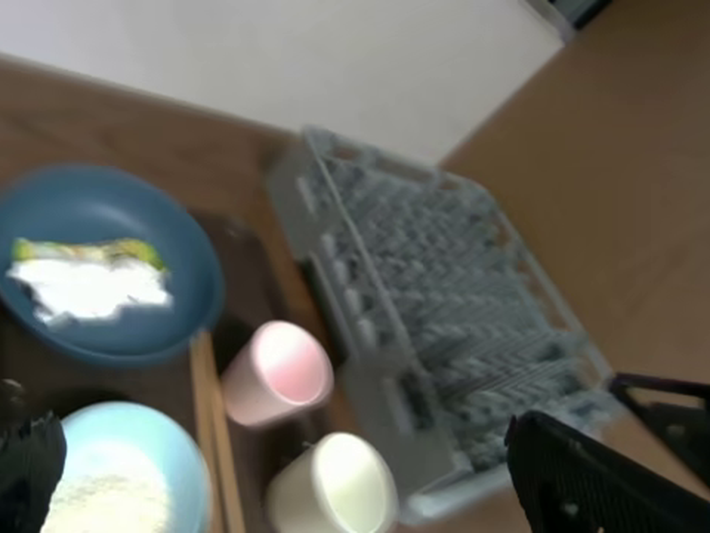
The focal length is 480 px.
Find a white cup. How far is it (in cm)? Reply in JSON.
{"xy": [332, 493], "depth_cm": 37.0}
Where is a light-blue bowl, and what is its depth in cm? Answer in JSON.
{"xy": [111, 424], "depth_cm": 34.4}
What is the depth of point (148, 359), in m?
0.386
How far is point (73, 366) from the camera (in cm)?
38.7
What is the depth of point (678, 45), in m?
0.792
